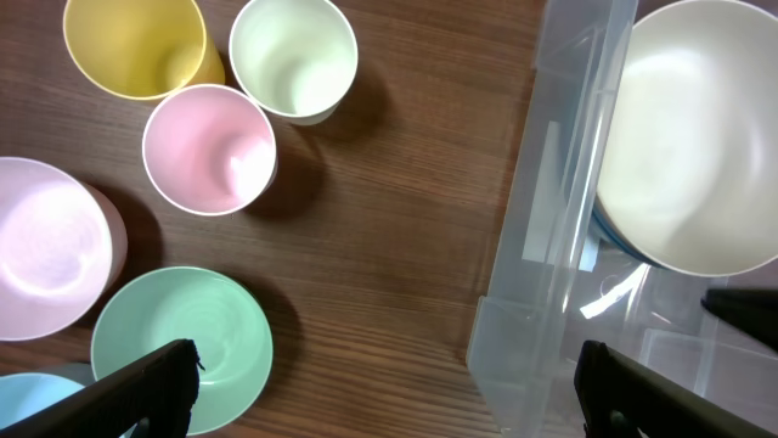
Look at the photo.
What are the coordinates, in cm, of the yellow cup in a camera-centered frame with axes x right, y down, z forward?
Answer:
(-17.6, -12.2, 27.8)
